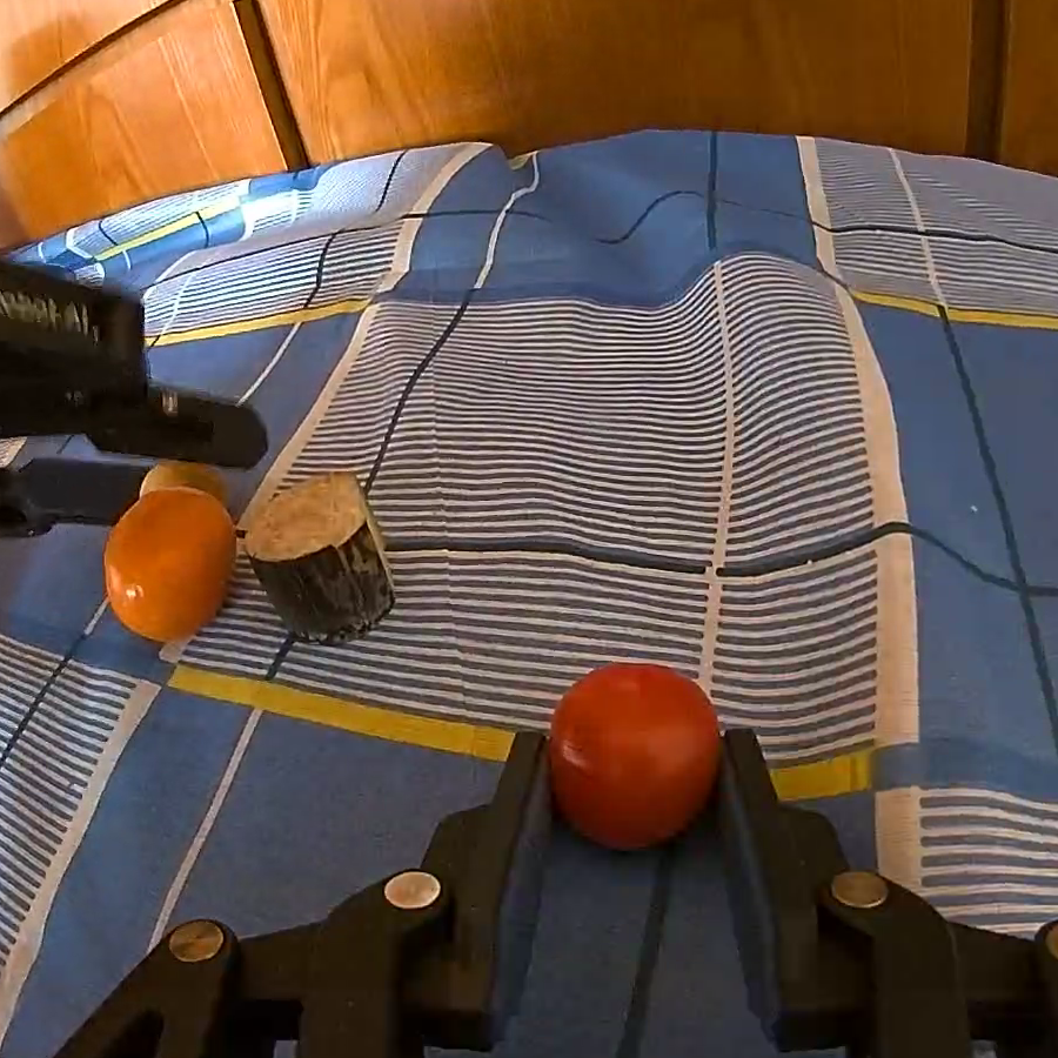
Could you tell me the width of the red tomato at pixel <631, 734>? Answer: 1.0in
